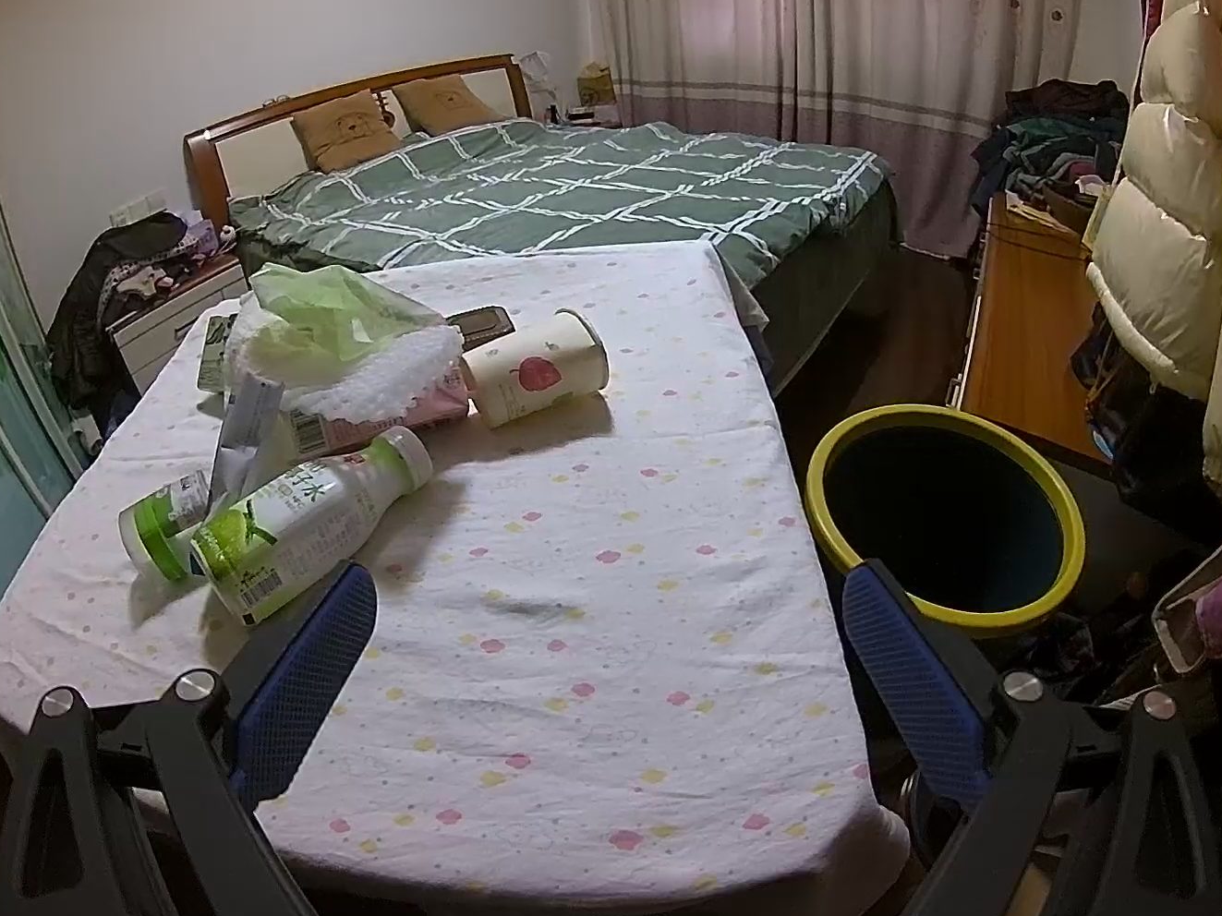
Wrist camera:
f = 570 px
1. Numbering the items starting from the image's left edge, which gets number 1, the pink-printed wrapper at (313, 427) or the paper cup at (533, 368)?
The pink-printed wrapper
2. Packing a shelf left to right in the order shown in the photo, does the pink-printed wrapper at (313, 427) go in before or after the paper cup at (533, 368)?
Before
